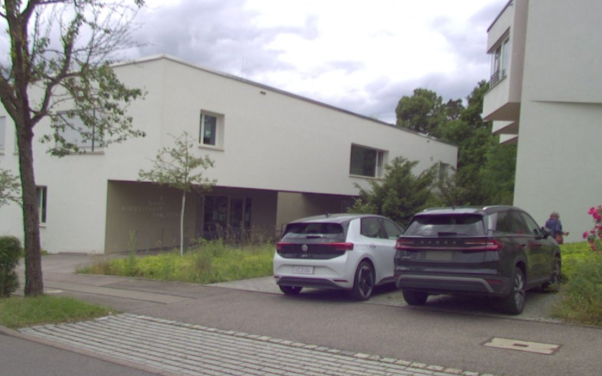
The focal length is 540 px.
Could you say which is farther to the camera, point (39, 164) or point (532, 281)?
point (39, 164)

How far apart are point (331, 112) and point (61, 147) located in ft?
72.2

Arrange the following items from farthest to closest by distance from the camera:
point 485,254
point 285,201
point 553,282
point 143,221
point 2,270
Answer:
point 285,201 → point 143,221 → point 553,282 → point 2,270 → point 485,254

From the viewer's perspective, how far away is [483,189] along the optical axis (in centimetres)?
2756

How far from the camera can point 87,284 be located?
12955 mm

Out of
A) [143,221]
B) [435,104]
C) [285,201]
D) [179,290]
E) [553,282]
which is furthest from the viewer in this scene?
[435,104]

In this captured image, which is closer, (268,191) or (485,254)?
(485,254)

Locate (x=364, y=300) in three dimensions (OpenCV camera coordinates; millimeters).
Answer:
(1098, 1918, 9502)

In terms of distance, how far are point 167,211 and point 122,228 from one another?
2.60 meters

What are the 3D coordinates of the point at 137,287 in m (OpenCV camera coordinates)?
(-3.79, 2.24, 12.34)

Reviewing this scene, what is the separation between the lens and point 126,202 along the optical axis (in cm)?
2285

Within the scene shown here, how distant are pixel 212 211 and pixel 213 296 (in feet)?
85.5

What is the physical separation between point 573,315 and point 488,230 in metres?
1.64

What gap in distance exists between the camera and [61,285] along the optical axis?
13.0 meters

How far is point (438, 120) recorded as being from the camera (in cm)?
6176

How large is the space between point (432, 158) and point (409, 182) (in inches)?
872

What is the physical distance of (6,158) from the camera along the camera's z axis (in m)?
27.0

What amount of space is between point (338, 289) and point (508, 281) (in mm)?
2736

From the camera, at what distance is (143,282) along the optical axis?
12.9 m

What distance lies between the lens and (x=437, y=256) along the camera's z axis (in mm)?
8304

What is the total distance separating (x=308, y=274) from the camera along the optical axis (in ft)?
31.6

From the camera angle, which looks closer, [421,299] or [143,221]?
[421,299]

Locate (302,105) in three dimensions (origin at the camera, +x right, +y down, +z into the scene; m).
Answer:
(0.07, -4.04, 27.71)
